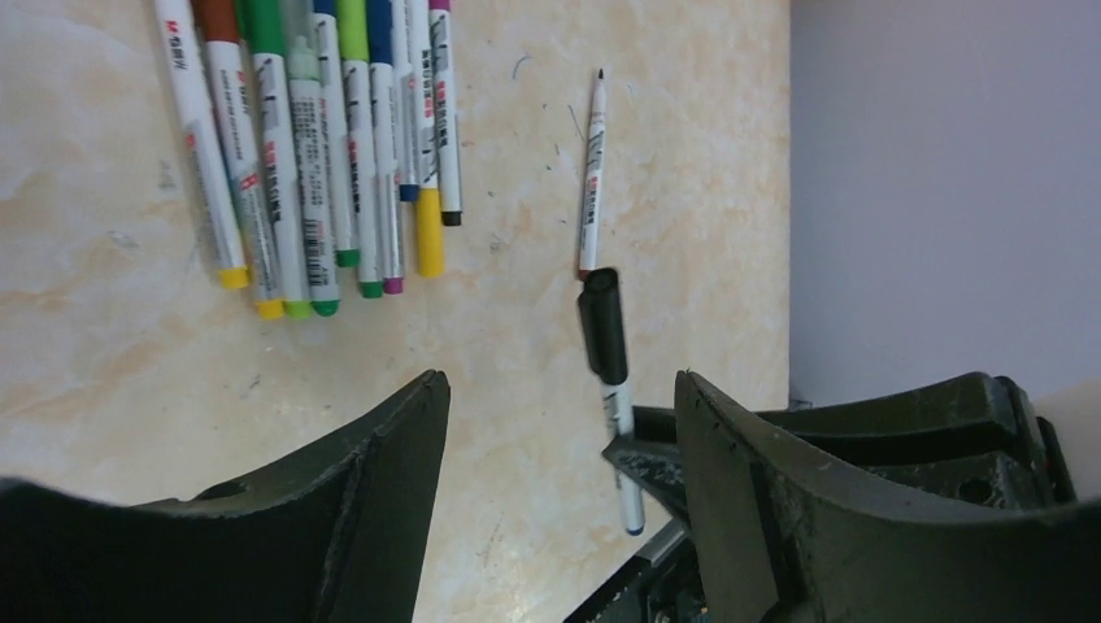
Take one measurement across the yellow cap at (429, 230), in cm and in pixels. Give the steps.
Real size ≈ 4.2 cm
Edges: (428, 188), (432, 276)
Size in the image = sqrt((432 - 428)^2 + (276 - 188)^2) = 88 px
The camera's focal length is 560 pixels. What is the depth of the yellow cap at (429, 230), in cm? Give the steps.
Depth = focal length * real size / size in the image = 560 * 4.2 / 88 = 26.7 cm
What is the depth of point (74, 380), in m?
0.18
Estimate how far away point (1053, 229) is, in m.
0.54
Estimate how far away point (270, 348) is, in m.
0.23
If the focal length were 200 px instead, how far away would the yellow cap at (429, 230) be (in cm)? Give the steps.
Depth = focal length * real size / size in the image = 200 * 4.2 / 88 = 9.5 cm
